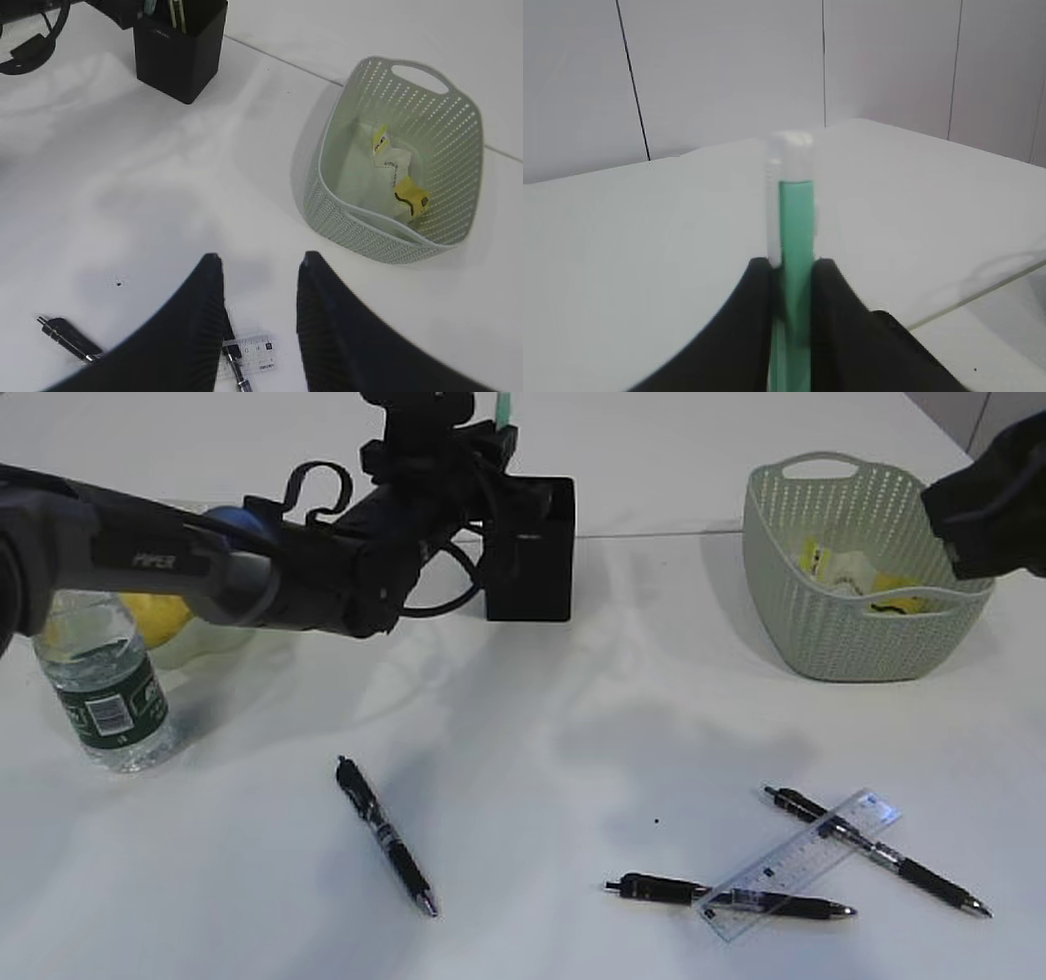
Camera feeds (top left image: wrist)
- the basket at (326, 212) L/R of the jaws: right
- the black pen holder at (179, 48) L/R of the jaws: left
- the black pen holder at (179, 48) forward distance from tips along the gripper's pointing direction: 13.1 inches
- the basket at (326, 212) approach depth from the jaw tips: 8.8 inches
